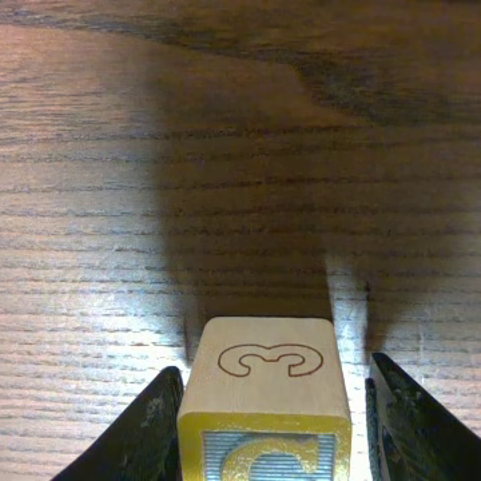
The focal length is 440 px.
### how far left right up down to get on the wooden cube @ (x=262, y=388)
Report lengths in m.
I'd say 0.000 m to the left and 0.014 m up.

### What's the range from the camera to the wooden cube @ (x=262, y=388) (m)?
Around 0.078 m.

